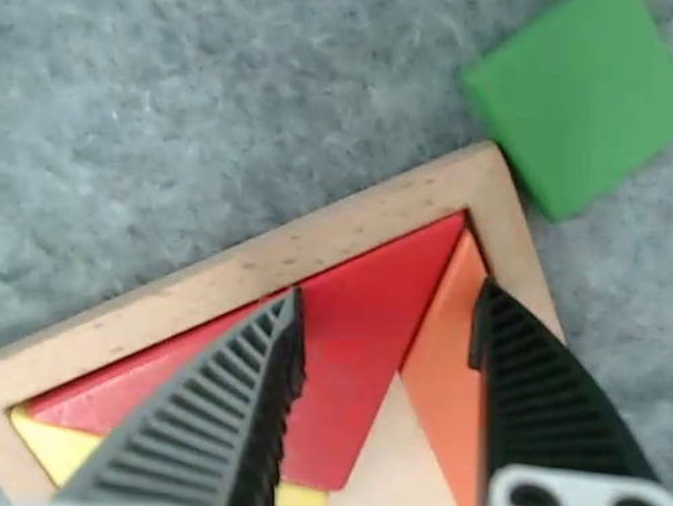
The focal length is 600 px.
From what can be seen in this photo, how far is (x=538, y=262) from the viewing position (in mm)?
126

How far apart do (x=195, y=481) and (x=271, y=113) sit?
6.6cm

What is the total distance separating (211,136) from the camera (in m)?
0.117

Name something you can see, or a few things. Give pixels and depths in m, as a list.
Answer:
- red triangle (366,341): 0.129 m
- tabletop (138,74): 0.113 m
- green square (581,85): 0.113 m
- wooden tray (339,226): 0.121 m

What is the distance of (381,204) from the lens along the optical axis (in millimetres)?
120

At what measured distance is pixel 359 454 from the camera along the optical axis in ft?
0.462

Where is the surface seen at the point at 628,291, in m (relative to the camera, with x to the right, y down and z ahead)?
(0.066, 0.009, 0.134)

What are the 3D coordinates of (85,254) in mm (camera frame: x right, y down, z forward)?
(-50, 0, 123)

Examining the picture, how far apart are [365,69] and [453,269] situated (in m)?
0.044

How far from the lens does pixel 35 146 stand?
116mm

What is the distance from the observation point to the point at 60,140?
11.6cm

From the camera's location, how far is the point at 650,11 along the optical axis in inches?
4.61

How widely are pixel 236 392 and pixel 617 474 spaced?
56mm

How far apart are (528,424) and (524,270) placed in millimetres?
45

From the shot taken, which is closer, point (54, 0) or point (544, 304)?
point (54, 0)

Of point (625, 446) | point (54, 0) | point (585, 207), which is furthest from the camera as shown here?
point (585, 207)

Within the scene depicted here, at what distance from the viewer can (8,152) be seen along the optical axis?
11.6cm

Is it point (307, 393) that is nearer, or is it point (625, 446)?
point (625, 446)
